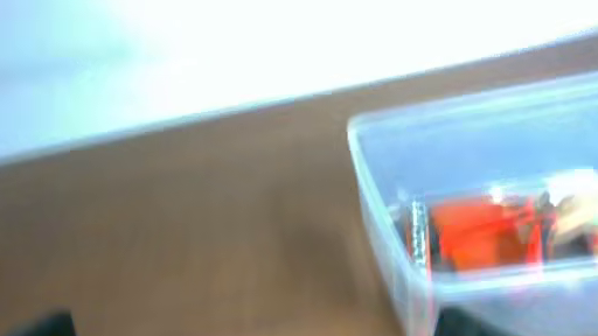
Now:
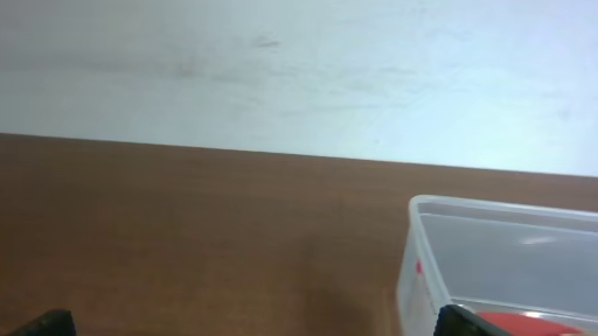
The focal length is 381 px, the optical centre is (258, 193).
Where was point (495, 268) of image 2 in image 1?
[441, 165]
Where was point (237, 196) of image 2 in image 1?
[203, 164]
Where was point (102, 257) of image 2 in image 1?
[95, 259]
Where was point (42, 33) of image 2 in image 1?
out of view
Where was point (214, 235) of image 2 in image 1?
[190, 207]
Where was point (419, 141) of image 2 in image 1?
[361, 58]
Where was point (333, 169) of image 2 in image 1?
[287, 110]
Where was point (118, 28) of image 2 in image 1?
[35, 34]
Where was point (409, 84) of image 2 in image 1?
[335, 5]
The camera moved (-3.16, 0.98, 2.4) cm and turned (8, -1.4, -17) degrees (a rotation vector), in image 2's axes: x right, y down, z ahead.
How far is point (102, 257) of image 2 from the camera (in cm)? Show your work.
Same point in image 1: (95, 259)
Lens distortion: small
Without the rotation = (95, 259) rotated by (-8, 1.4, 17) degrees = (82, 263)
Disparity in x = 82 − 102 = -20 px
Pixels from centre = 82 − 258 = -176 px
Depth = (focal length × move right − pixels from centre × move ahead) ÷ disparity = (381 × (-3.16) − (-176) × 2.4) ÷ (-20) = (-1203.96 − (-422.4)) ÷ (-20) = -781.56 ÷ (-20) = 39.1 cm
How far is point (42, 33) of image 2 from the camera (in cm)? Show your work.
Same point in image 1: out of view, so can't triangulate
Depth by eye ≈ 57.5 cm
